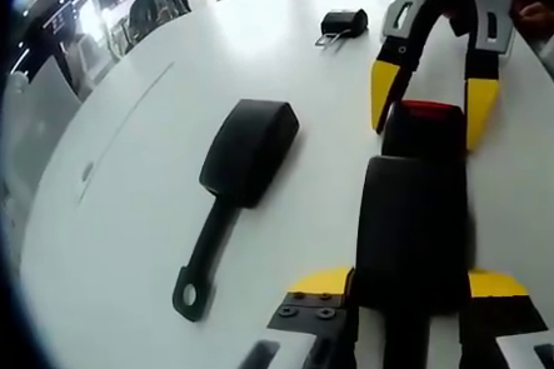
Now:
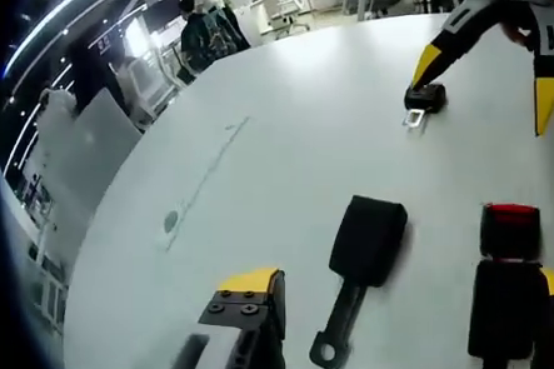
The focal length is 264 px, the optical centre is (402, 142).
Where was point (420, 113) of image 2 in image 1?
[336, 35]
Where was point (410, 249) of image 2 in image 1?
[298, 164]
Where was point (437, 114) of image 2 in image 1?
[355, 38]
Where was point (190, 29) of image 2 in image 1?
[139, 3]
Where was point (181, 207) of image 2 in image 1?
[98, 155]
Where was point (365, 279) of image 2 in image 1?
[239, 199]
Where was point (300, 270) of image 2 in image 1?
[181, 197]
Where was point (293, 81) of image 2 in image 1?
[219, 28]
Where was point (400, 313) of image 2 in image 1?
[278, 244]
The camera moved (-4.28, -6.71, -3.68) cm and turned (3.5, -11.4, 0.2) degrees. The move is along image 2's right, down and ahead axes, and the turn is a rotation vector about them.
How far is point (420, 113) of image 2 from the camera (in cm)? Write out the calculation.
Same point in image 1: (336, 35)
Lens distortion: too large to triangulate
Depth by eye ≈ 33.8 cm
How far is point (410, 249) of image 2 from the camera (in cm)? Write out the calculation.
Same point in image 1: (298, 164)
Lens distortion: too large to triangulate
Depth by eye ≈ 21.6 cm
